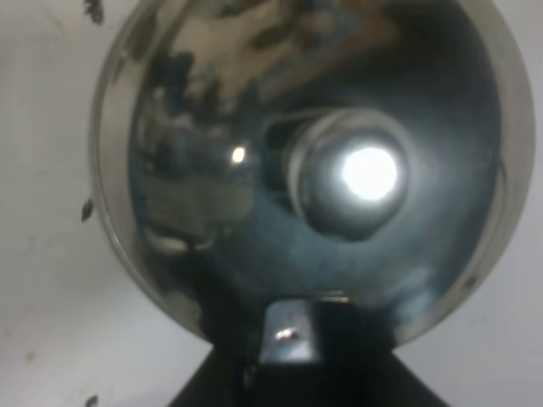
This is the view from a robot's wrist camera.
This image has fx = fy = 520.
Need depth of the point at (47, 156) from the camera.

170 mm

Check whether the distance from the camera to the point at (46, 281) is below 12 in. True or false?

true

